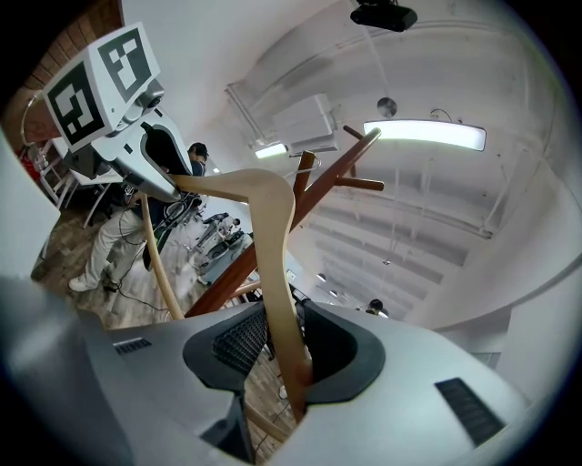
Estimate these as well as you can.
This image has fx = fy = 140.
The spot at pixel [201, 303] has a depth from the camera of 16 centimeters.
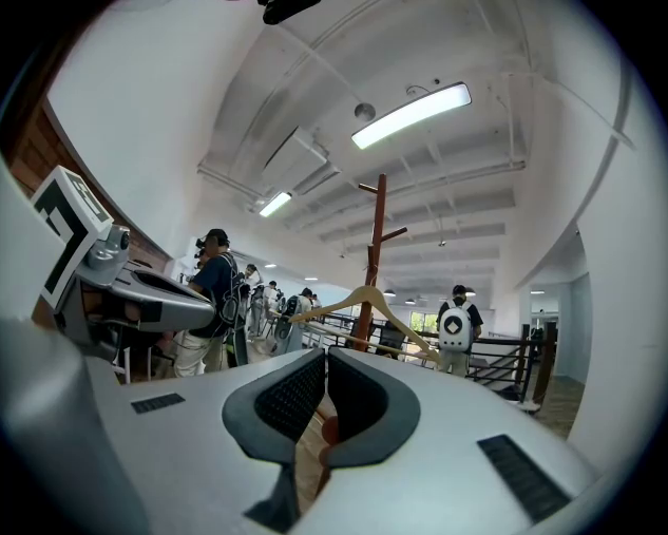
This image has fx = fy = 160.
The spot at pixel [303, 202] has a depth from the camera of 337 centimeters.
